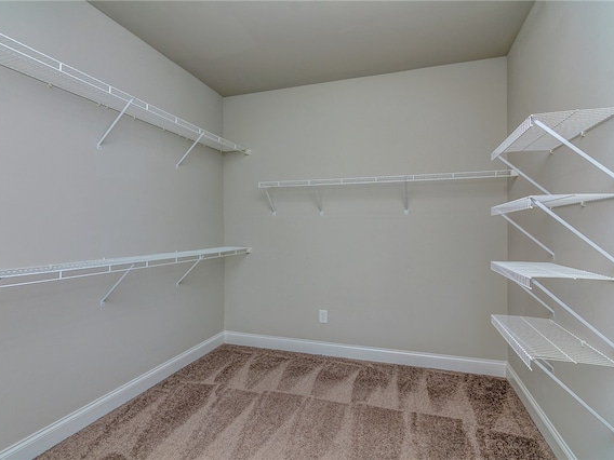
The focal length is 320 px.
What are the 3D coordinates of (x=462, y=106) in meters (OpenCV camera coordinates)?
(1.18, -0.94, 2.51)

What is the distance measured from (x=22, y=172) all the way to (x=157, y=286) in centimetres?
108

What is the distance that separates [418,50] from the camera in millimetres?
2313

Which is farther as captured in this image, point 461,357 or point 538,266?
point 461,357

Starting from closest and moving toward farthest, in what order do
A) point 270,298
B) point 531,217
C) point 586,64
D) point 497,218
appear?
point 586,64 < point 531,217 < point 497,218 < point 270,298

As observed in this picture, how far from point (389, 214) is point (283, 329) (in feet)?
4.59

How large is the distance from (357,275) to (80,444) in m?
2.07

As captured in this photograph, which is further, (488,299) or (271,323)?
(271,323)

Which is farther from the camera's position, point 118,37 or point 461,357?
point 461,357

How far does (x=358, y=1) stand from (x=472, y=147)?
4.41 ft

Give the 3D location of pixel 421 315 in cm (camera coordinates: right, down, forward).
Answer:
(90, 68, 261)

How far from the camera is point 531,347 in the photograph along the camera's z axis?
4.10 ft

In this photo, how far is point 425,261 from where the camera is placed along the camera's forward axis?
102 inches

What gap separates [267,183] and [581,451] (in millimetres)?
2424

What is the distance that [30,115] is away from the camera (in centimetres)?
149

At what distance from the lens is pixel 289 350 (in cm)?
291

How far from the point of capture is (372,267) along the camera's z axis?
271 cm

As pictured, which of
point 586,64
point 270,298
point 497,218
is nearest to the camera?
point 586,64

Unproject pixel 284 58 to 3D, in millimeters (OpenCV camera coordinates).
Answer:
(-168, -1277, 2406)

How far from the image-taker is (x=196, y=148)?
2685 mm

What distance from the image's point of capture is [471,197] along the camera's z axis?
250cm

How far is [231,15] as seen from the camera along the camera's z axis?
190 cm

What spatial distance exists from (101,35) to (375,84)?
196cm
